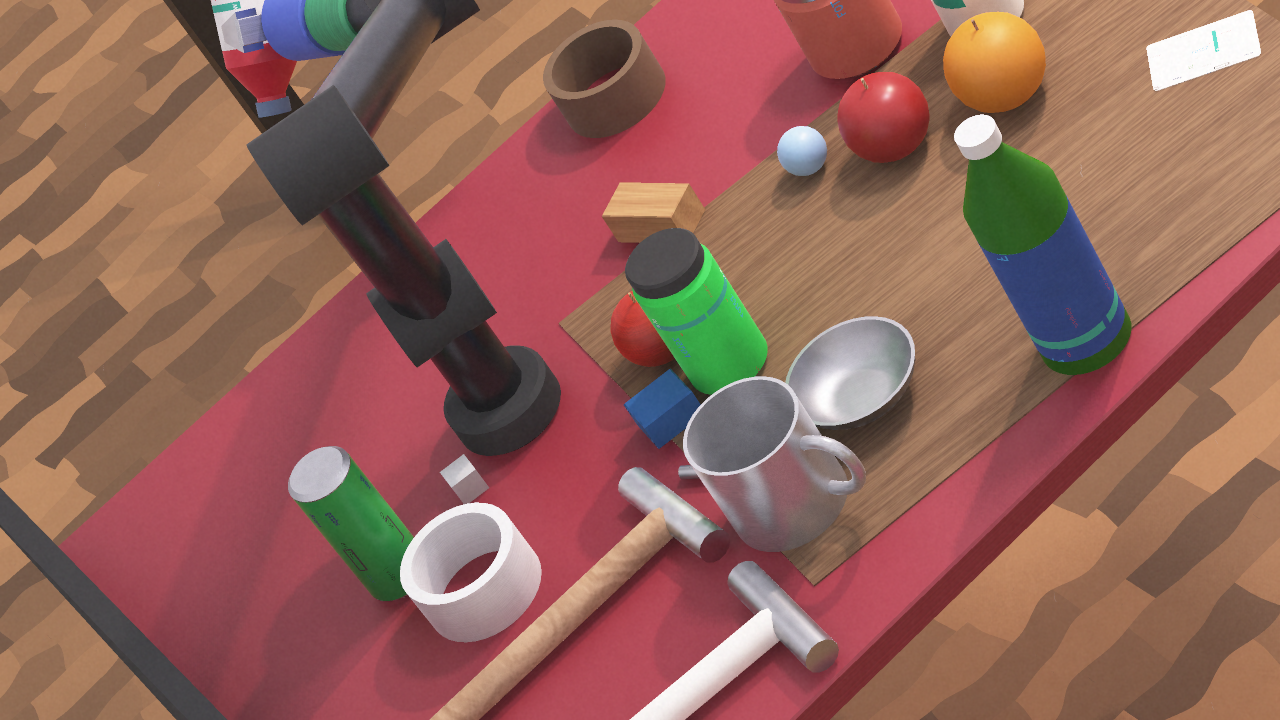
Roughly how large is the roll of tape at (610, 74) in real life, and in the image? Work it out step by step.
Real size ≈ 9.1 cm
Endpoints: (558, 107), (650, 50)
Size in pixels = sqrt((650 - 558)^2 + (107 - 50)^2) = 108 px
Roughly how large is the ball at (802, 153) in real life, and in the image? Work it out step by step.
Real size ≈ 3.9 cm
Endpoints: (802, 126), (802, 175)
Size in pixels = 175 - 126 = 49 px
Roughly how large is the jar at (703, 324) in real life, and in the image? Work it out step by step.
Real size ≈ 13.0 cm
Endpoints: (648, 236), (738, 379)
Size in pixels = sqrt((738 - 648)^2 + (379 - 236)^2) = 169 px
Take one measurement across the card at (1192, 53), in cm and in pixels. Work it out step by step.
Real size ≈ 8.5 cm
Endpoints: (1150, 68), (1256, 32)
Size in pixels = sqrt((1256 - 1150)^2 + (68 - 32)^2) = 112 px
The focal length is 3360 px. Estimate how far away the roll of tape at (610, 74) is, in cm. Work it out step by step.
Depth = focal length * real size / size in pixels = 3360 * 9.1 / 108 = 283.1 cm
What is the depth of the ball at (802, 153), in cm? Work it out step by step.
Depth = focal length * real size / size in pixels = 3360 * 3.9 / 49 = 267.4 cm
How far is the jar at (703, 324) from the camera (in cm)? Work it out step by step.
Depth = focal length * real size / size in pixels = 3360 * 13.0 / 169 = 258.5 cm
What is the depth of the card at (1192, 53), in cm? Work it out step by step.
Depth = focal length * real size / size in pixels = 3360 * 8.5 / 112 = 255.0 cm
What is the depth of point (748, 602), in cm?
238.5
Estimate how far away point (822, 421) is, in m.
2.481
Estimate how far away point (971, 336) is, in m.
2.488
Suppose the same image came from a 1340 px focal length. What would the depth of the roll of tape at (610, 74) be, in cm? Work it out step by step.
Depth = focal length * real size / size in pixels = 1340 * 9.1 / 108 = 112.9 cm
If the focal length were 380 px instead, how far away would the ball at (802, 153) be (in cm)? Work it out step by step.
Depth = focal length * real size / size in pixels = 380 * 3.9 / 49 = 30.2 cm
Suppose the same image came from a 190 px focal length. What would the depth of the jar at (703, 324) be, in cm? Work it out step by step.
Depth = focal length * real size / size in pixels = 190 * 13.0 / 169 = 14.6 cm
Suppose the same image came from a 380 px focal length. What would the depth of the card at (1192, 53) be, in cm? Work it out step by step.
Depth = focal length * real size / size in pixels = 380 * 8.5 / 112 = 28.8 cm
